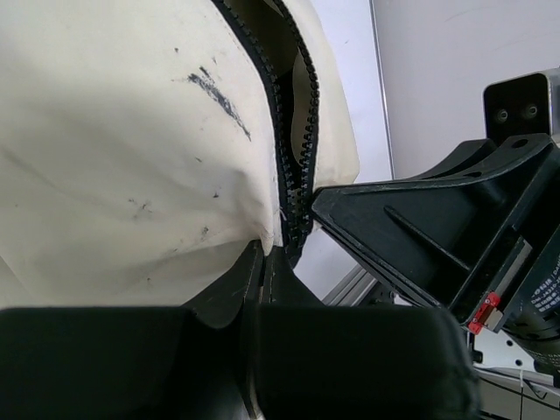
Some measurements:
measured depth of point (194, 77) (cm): 12.5
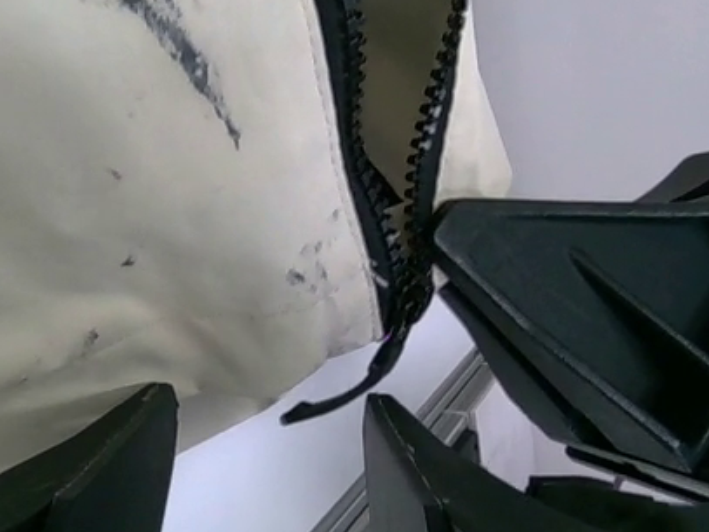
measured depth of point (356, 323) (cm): 14.5
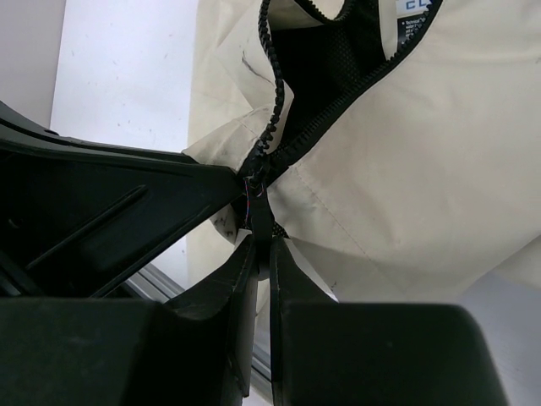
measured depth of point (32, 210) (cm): 12.8
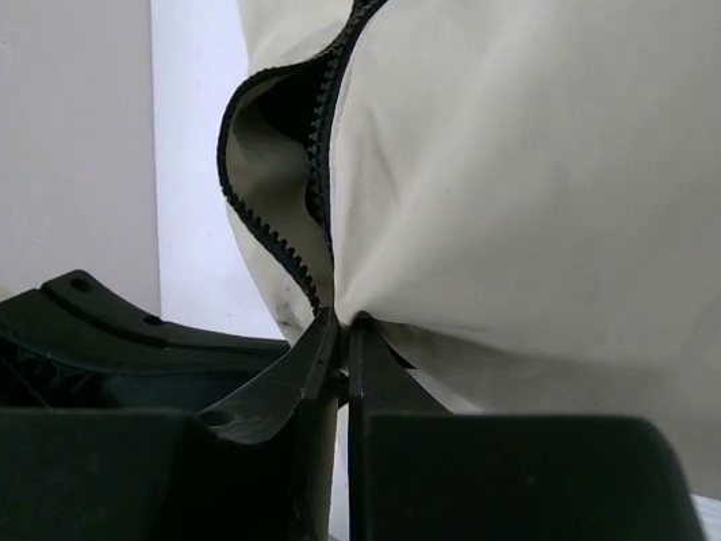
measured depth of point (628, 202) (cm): 13.7
